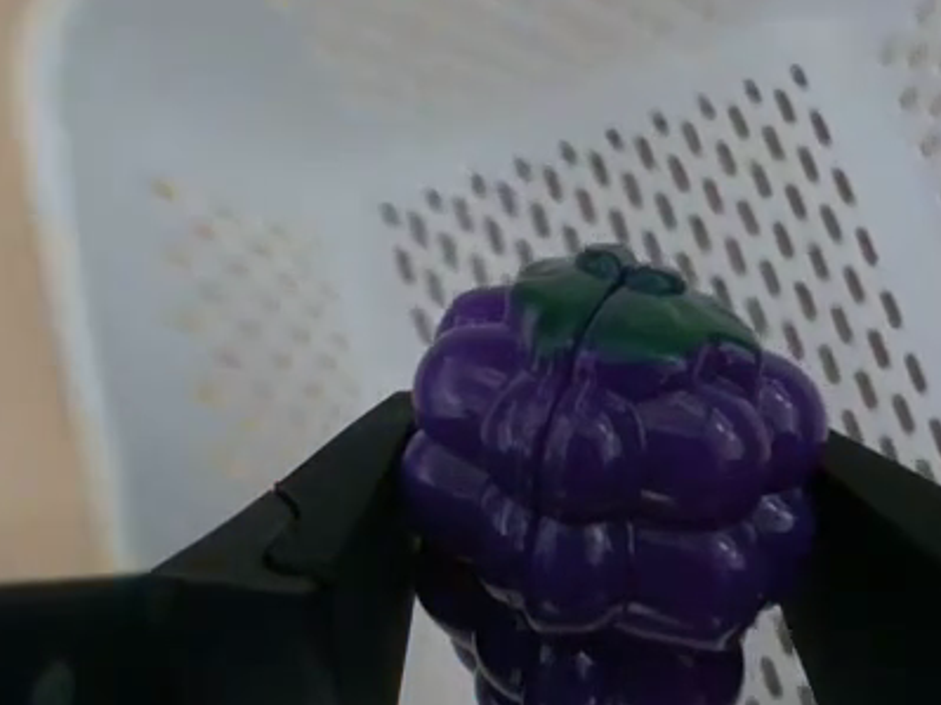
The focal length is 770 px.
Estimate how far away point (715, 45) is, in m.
0.170
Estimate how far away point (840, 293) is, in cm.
16.3
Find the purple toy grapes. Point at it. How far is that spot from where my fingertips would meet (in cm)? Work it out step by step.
Where the fingertips would meet: at (604, 440), depth ≈ 11.0 cm
Purple toy grapes: at (604, 453), depth ≈ 7.3 cm
Ahead = object depth - fingertip depth = 7.3 - 11.0 = -3.7 cm
Right of the fingertips ≈ -0.3 cm
Down from the fingertips ≈ -0.5 cm
Total distance = sqrt(ahead^2 + right^2 + down^2) = sqrt((-3.7)^2 + (-0.3)^2 + (-0.5)^2) = 3.7 cm
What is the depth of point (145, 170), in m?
0.120
